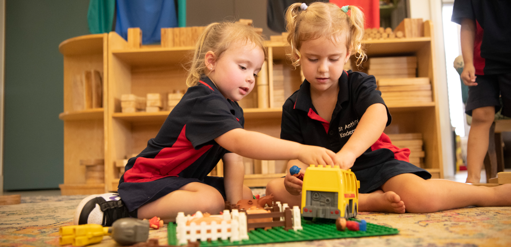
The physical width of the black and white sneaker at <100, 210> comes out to 7 cm.
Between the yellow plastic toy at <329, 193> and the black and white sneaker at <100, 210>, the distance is 49 cm.
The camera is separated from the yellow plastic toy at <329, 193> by 89 cm.
